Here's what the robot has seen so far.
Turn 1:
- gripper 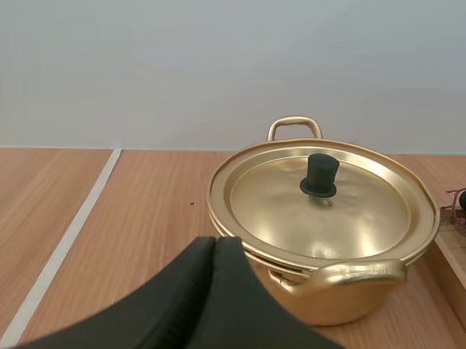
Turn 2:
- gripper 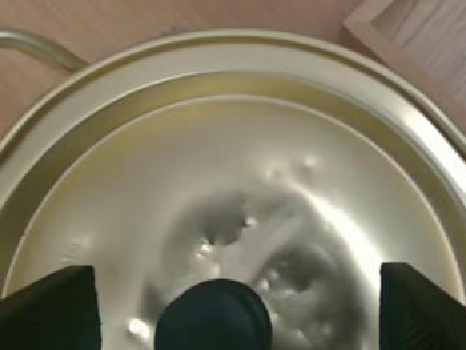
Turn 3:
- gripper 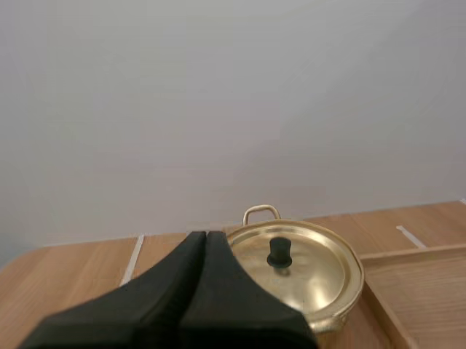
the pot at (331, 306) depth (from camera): 25.2 cm.
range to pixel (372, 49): 42.4 cm.
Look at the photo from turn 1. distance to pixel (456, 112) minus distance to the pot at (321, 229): 21.4 cm.
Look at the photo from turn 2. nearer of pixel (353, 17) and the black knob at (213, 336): The black knob at (213, 336).
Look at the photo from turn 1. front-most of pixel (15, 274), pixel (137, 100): Pixel (15, 274).
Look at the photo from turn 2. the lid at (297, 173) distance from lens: 14.9 cm.
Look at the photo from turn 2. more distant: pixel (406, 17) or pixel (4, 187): Pixel (406, 17).
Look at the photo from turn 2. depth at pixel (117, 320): 14.8 cm.
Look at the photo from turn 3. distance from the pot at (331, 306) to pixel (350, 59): 35.2 cm.
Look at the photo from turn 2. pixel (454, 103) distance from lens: 20.2 cm.
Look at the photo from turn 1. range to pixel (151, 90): 45.8 cm.
